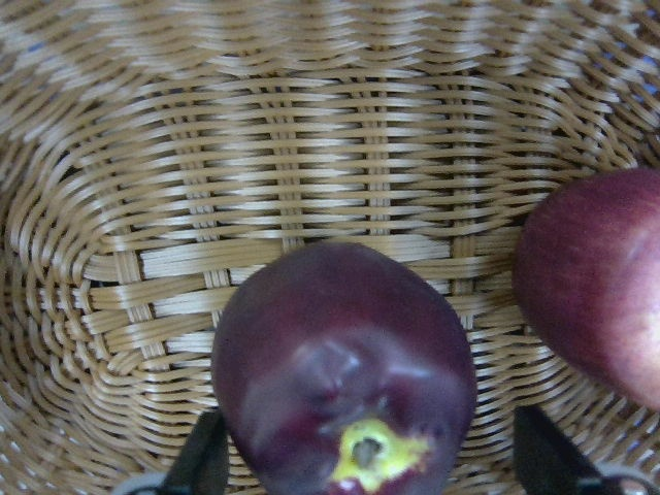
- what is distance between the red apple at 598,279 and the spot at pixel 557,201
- 3.7 centimetres
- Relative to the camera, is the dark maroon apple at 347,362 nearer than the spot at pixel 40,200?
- Yes
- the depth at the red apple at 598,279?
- 13.9 centimetres
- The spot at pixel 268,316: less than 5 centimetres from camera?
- No
